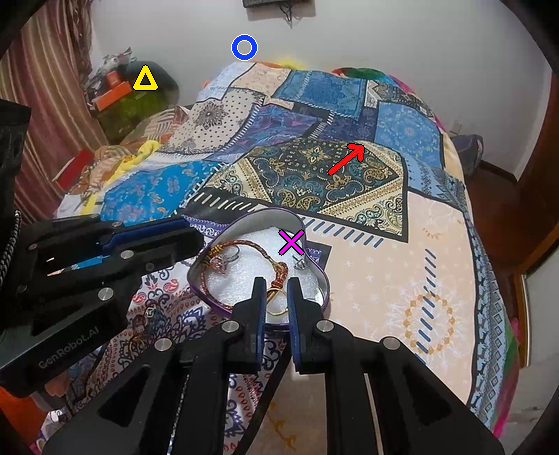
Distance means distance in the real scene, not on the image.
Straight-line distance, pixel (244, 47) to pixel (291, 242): 1486 mm.
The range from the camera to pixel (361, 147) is 266 mm.
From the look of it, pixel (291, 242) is 179 mm from the camera.
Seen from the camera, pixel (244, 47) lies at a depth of 1021 mm.
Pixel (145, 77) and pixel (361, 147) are 1663 mm apart.
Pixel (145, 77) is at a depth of 1074 mm.
